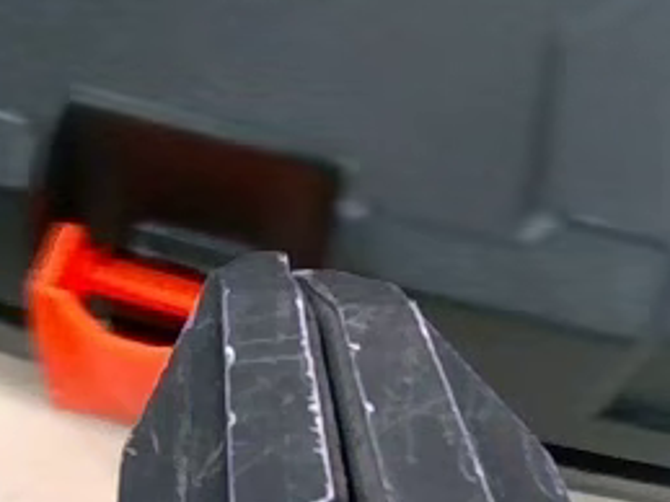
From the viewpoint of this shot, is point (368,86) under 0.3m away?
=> yes
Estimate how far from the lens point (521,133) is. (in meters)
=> 0.128
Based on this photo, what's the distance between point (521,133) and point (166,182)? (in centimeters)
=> 4.3
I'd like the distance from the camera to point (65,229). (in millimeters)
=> 126
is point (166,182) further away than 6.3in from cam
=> no
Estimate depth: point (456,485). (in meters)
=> 0.065
